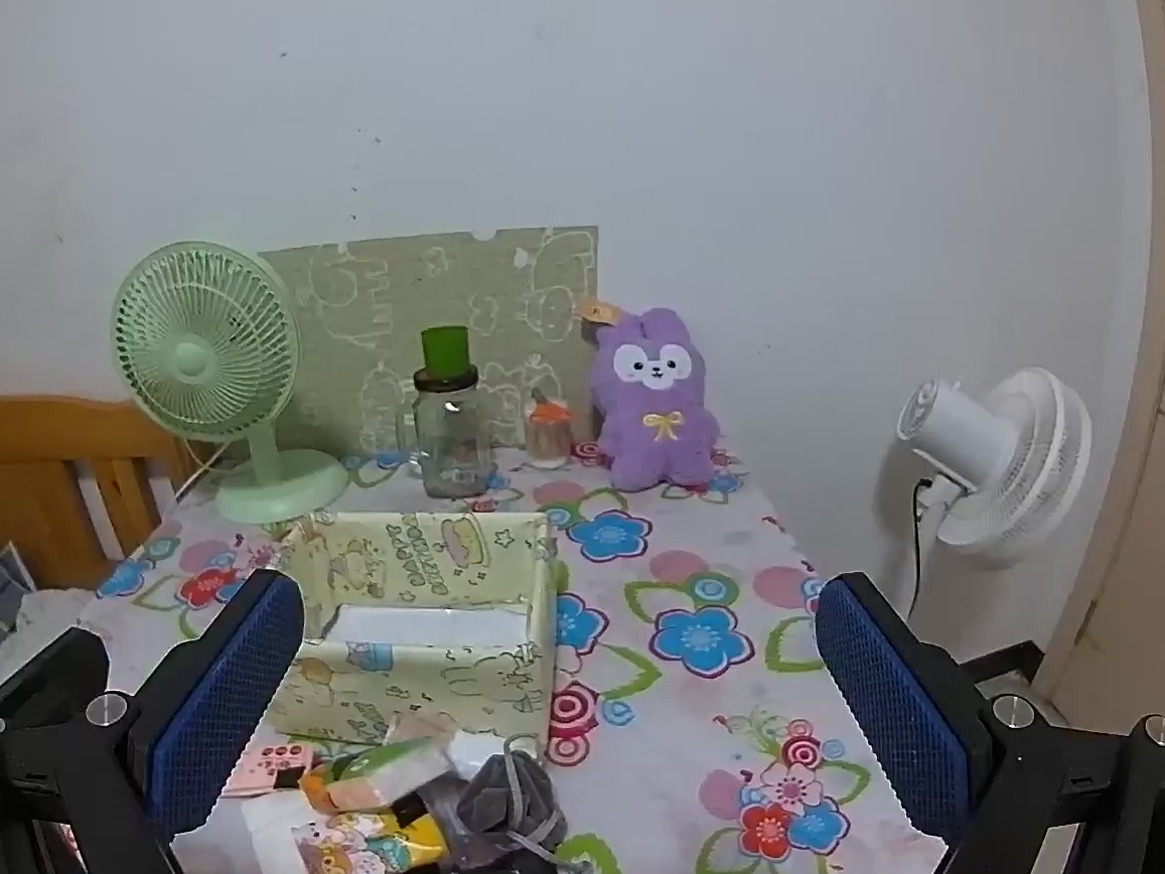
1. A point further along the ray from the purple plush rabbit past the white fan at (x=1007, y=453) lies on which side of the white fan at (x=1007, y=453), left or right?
right
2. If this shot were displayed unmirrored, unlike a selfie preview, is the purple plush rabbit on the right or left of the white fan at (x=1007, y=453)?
left
